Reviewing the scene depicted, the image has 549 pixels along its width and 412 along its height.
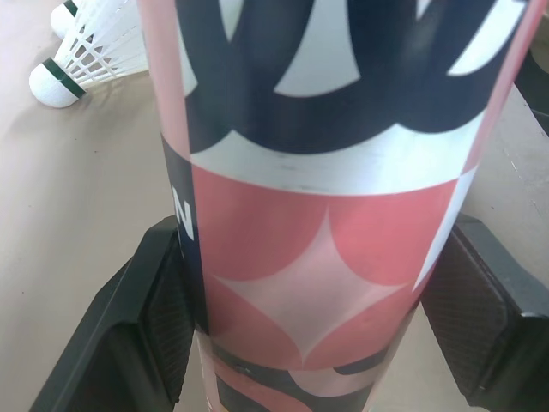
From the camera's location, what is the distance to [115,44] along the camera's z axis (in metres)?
0.195

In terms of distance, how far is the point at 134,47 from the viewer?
0.202 meters

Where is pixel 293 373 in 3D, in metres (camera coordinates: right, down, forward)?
(0.003, 0.033, 0.065)

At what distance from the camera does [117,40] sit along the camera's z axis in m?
0.195

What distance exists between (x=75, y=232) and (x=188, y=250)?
123mm

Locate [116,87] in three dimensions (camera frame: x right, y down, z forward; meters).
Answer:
(-0.103, -0.075, 0.216)

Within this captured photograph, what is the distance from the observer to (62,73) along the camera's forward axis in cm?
18.8

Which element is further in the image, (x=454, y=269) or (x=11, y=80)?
(x=11, y=80)

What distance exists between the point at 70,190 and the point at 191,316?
0.134m

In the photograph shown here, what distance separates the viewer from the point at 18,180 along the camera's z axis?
17.3 cm

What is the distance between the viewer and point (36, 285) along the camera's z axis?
0.143 metres

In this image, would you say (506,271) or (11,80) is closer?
(506,271)

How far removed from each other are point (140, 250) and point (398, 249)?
0.157ft

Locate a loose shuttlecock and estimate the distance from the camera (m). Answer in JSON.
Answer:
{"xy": [78, 57], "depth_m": 0.191}

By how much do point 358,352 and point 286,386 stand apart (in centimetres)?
1.6

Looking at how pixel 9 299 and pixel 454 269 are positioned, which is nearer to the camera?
pixel 454 269

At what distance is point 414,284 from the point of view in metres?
0.062

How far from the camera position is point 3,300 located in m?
0.139
